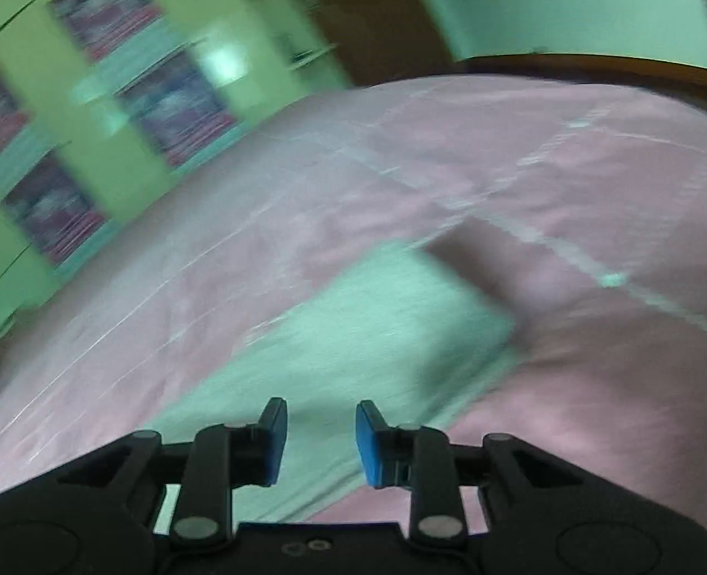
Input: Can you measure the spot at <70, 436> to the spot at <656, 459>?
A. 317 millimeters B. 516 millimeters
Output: B
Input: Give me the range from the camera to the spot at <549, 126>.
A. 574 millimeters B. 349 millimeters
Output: B
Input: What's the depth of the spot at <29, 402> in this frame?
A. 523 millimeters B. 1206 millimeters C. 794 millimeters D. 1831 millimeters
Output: A
